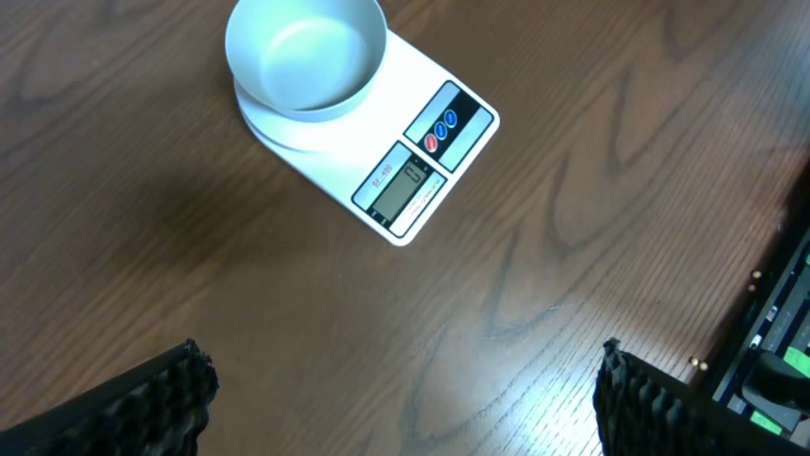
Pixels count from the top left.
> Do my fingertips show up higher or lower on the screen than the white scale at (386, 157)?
Lower
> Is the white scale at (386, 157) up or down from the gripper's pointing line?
Down
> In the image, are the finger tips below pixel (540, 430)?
No
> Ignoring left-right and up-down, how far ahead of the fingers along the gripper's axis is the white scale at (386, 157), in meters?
0.274 m
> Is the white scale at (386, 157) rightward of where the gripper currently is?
No
